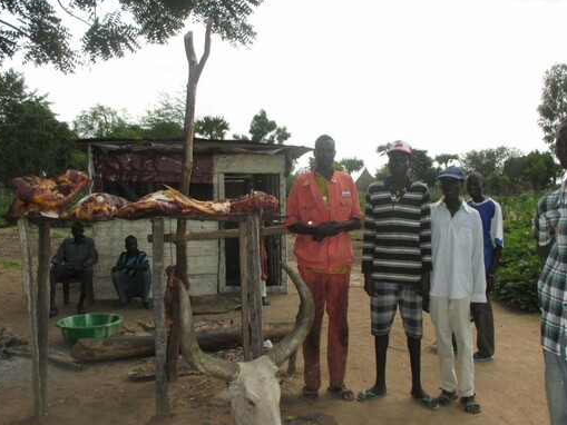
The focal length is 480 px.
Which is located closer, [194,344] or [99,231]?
[194,344]

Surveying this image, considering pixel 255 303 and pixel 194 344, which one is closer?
pixel 194 344

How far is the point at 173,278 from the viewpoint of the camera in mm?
4581

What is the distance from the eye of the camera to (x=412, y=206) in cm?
409

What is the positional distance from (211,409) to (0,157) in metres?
25.4

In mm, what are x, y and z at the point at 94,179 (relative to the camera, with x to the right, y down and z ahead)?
(-3214, -556, 8241)

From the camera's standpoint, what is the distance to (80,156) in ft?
89.0

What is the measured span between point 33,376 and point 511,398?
404 cm

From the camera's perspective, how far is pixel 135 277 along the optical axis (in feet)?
27.1

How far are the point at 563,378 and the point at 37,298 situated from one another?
12.9 feet

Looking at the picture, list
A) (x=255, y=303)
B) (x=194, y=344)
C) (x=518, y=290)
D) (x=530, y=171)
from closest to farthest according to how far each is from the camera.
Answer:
1. (x=194, y=344)
2. (x=255, y=303)
3. (x=518, y=290)
4. (x=530, y=171)

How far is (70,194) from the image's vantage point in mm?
3667

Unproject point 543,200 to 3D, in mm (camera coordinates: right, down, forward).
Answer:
(1433, -64, 2676)

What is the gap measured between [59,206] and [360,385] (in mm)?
3212

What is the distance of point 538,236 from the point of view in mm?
2688

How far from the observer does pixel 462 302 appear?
397cm

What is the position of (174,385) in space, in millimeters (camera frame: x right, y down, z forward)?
(-1086, 1723, 4792)

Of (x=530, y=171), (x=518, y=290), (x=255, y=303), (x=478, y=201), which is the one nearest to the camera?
(x=255, y=303)

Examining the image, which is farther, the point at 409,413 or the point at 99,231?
the point at 99,231

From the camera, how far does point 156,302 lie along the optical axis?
13.2 feet

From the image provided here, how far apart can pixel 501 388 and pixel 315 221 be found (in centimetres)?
243

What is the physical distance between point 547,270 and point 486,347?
10.4 ft

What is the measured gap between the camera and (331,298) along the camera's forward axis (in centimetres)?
424
